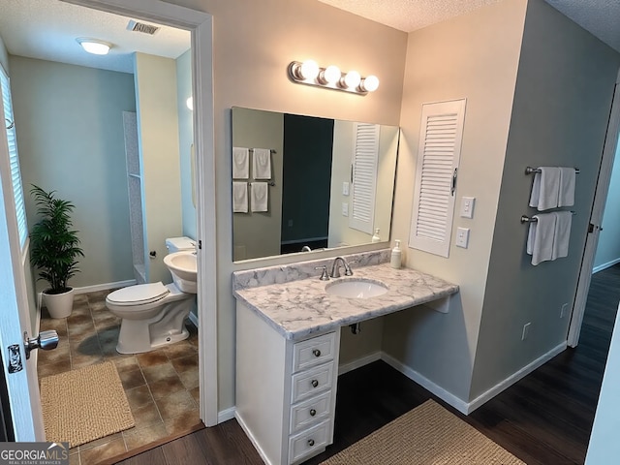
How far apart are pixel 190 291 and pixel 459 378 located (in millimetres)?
2070

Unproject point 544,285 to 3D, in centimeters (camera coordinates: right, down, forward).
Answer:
(168, 38, 254)

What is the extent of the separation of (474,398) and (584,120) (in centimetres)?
200

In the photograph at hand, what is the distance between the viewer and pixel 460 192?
2150 mm

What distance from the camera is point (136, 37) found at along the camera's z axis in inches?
104

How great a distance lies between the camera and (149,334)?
9.49ft

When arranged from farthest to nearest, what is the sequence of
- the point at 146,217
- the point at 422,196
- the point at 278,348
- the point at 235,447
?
the point at 146,217 → the point at 422,196 → the point at 235,447 → the point at 278,348

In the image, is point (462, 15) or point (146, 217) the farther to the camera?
point (146, 217)

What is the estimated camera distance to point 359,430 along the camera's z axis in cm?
207

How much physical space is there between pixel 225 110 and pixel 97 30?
149 centimetres

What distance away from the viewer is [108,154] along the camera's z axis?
3.75 m

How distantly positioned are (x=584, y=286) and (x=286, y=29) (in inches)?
119

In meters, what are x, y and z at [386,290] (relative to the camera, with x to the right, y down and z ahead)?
(0.46, 0.35, 2.15)

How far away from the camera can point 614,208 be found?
5.33 metres

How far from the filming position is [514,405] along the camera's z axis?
2318 millimetres

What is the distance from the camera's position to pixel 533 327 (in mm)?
2561

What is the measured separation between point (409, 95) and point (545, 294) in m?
1.74

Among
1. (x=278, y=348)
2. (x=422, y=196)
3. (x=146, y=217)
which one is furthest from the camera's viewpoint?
(x=146, y=217)

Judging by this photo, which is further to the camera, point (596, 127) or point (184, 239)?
point (184, 239)

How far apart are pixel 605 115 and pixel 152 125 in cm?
367

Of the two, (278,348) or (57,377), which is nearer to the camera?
(278,348)

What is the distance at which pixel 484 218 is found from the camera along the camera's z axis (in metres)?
2.04

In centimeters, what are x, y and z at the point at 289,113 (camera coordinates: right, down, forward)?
(-12, -67, 201)
